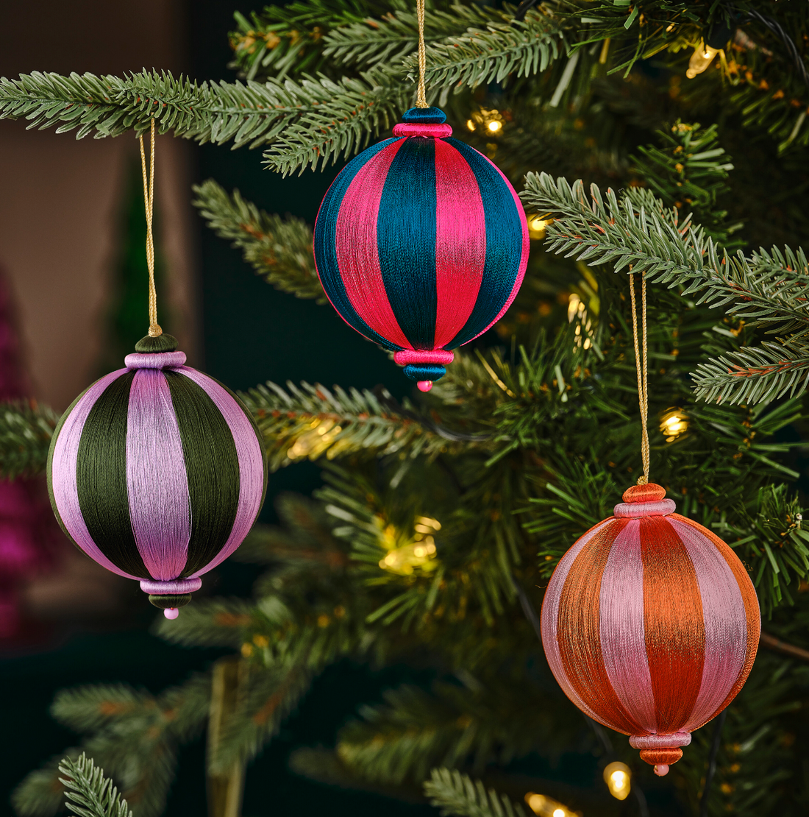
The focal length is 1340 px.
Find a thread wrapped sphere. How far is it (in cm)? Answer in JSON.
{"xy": [650, 624], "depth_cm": 45.1}
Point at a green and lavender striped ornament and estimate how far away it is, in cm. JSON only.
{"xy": [157, 472], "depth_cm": 47.9}
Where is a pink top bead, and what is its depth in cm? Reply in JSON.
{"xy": [422, 129], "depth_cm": 48.0}
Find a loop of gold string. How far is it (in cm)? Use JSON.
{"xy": [149, 238], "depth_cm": 49.0}
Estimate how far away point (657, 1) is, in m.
0.484
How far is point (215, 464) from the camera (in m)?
0.488
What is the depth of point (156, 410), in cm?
48.2
